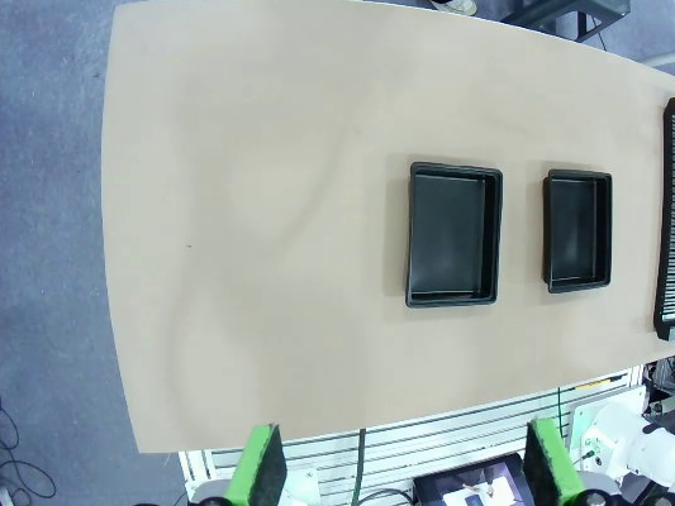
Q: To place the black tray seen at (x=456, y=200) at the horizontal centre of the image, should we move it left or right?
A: left
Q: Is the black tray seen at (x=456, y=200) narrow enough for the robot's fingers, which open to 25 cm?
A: yes
